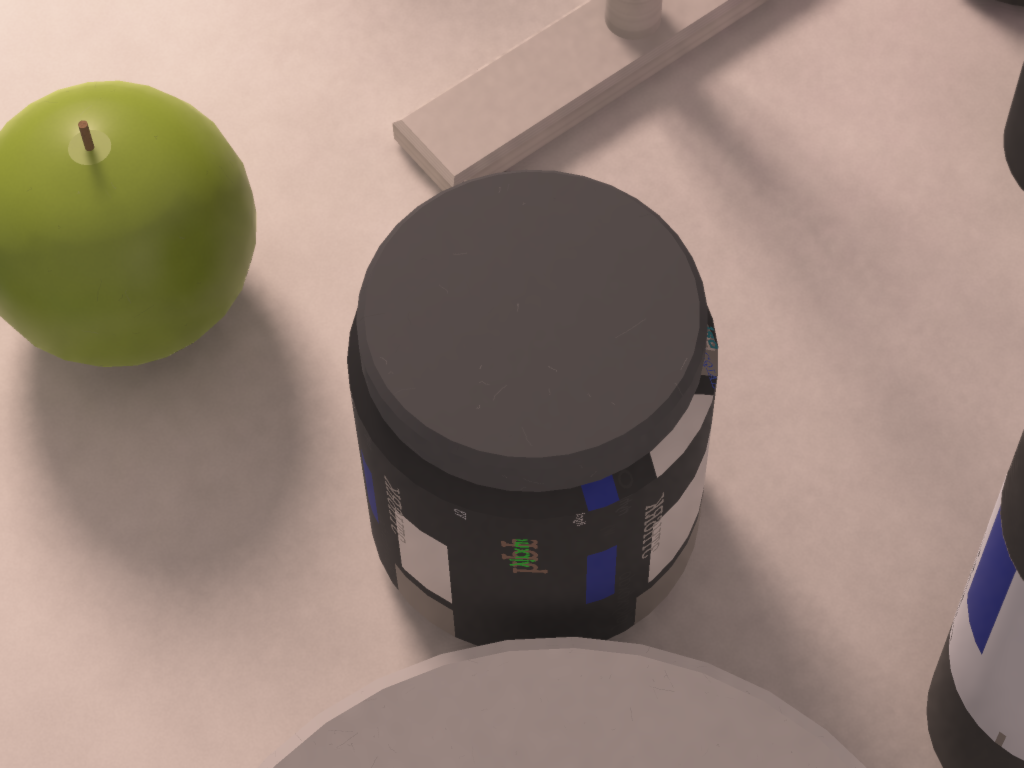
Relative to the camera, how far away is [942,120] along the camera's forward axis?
697 millimetres

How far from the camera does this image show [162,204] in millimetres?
605

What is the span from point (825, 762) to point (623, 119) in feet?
0.739

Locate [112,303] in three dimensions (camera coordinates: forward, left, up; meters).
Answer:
(0.607, 0.105, 0.021)

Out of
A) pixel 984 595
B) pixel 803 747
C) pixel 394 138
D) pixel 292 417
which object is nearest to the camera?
pixel 984 595

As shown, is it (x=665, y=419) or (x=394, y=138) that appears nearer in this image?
(x=665, y=419)

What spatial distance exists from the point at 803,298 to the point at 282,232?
6.04 inches

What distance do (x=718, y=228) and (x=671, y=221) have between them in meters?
0.014

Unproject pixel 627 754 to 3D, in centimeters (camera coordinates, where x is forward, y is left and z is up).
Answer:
(58.0, -2.9, -9.3)

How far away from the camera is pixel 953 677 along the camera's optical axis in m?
0.564

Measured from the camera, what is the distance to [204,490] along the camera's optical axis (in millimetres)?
638

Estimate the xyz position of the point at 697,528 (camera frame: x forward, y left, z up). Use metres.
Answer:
(0.618, -0.050, -0.039)

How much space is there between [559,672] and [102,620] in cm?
13.0

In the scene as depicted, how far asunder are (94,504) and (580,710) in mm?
152

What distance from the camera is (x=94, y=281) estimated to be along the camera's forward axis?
0.603 meters

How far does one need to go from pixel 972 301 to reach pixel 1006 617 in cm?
17.2

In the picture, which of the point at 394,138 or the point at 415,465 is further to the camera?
the point at 394,138

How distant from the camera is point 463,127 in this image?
0.683 meters

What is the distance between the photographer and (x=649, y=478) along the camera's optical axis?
21.29 inches

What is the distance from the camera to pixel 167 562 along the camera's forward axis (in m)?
0.627

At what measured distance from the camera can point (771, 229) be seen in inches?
26.70

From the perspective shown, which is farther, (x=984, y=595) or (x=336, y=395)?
(x=336, y=395)

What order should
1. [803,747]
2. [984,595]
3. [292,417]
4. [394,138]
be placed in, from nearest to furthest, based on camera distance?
[984,595] → [803,747] → [292,417] → [394,138]
